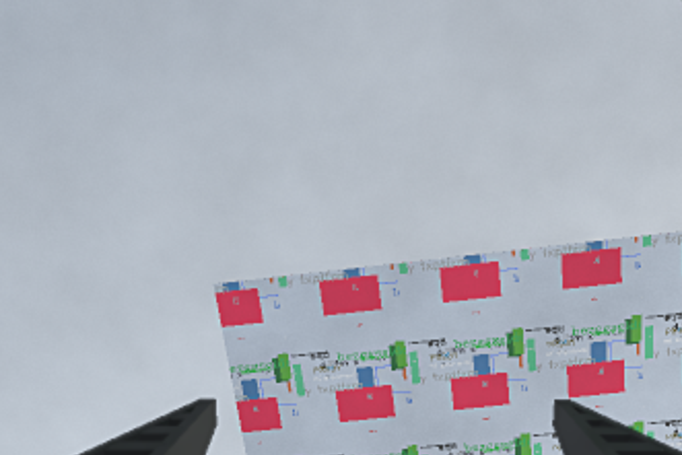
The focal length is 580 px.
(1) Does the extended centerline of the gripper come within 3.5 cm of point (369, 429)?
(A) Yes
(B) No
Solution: (B) No
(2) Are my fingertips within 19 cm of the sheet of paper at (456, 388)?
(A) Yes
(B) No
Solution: (A) Yes
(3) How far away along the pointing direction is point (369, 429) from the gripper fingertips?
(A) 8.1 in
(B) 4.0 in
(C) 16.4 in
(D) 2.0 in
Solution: (B) 4.0 in
